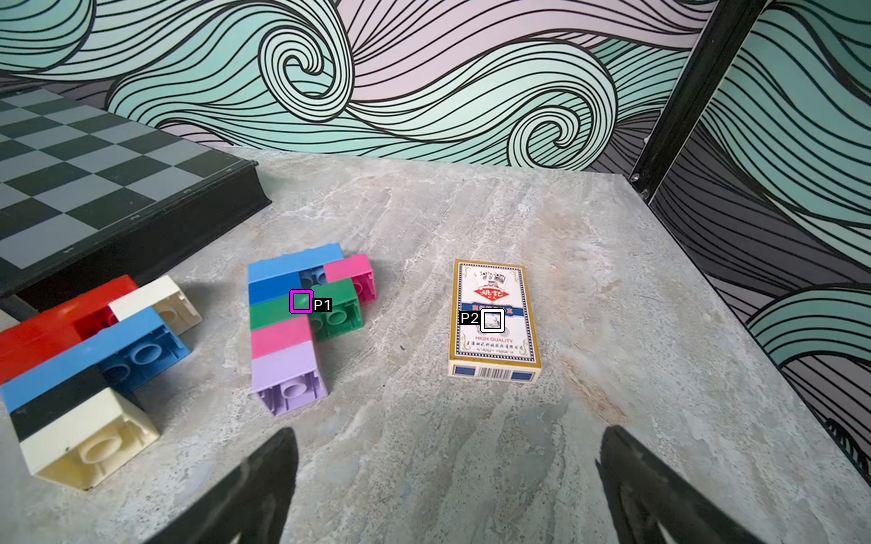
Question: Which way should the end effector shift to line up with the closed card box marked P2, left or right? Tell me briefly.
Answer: The answer is right.

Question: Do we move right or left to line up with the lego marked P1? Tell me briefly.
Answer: left

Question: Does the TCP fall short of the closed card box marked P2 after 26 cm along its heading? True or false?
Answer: False.

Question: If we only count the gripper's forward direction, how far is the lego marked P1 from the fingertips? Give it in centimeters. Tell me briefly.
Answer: Around 10.1 cm forward.

